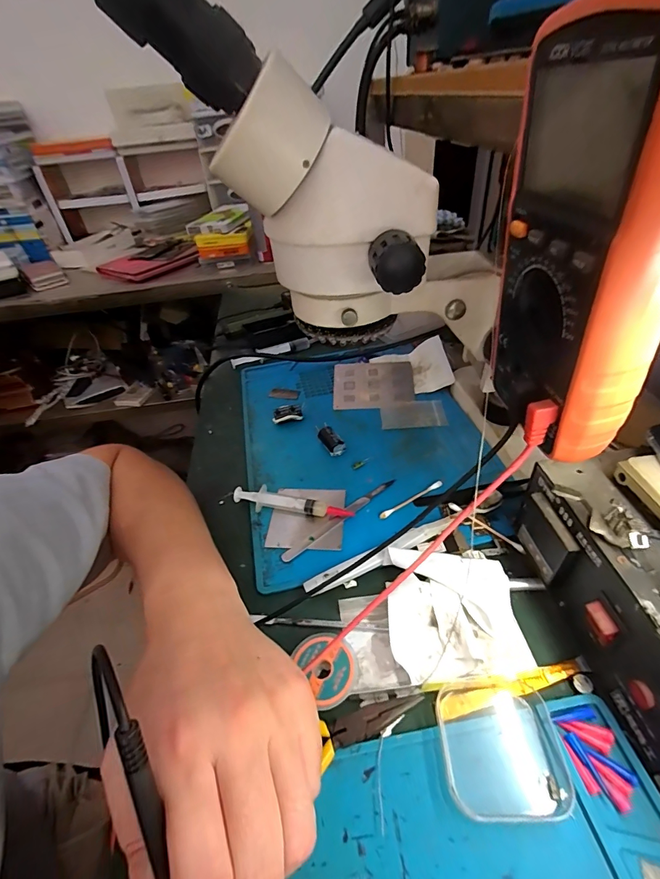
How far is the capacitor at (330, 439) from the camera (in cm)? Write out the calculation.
Opposite edges: (321, 427), (341, 455)
Physical size ≈ 3.8 cm
Size in pixels = √((341 − 321)² + (455 − 427)²) = 34 px
Focal length ≈ 400 px
Depth = focal length × physical size / size in pixels = 400 × 3.8 / 34 = 44.7 cm
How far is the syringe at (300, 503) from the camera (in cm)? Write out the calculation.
Opposite edges: (232, 497), (353, 513)
Physical size ≈ 11.3 cm
Size in pixels = √((353 − 232)² + (513 − 497)²) = 122 px
Depth = focal length × physical size / size in pixels = 400 × 11.3 / 122 = 37.0 cm
